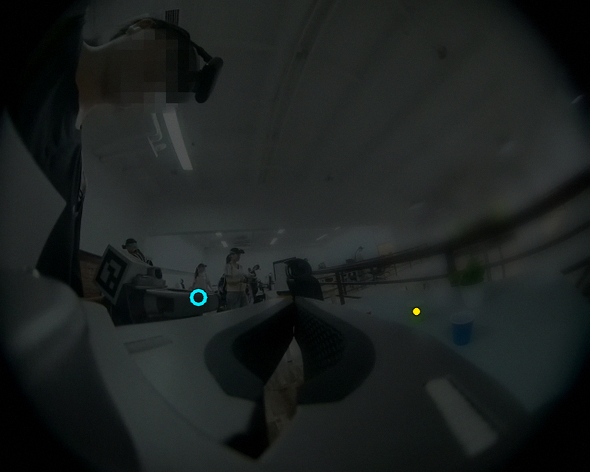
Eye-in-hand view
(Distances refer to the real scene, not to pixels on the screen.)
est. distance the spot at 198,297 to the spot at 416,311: 2 ft.
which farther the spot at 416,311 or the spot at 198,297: The spot at 416,311.
